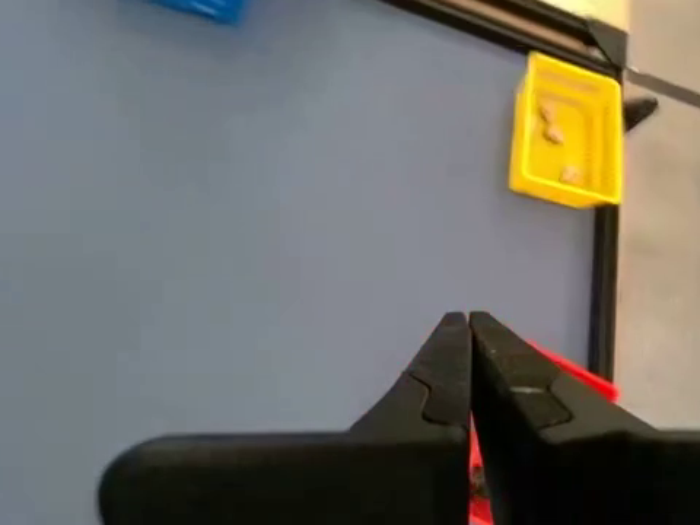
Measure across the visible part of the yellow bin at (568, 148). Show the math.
True size ≈ 15.6 cm
Edge pixels: (562, 204), (576, 67)
Apparent size = √((576 - 562)² + (204 - 67)²) = 138 px
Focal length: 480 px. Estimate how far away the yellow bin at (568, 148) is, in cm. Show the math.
Depth = focal length · true size / apparent size = 480 · 15.6 / 138 = 54.3 cm
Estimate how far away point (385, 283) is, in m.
0.448
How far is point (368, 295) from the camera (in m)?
0.440
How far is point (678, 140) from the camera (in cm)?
172.2
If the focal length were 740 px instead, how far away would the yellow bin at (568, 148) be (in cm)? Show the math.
Depth = focal length · true size / apparent size = 740 · 15.6 / 138 = 83.7 cm
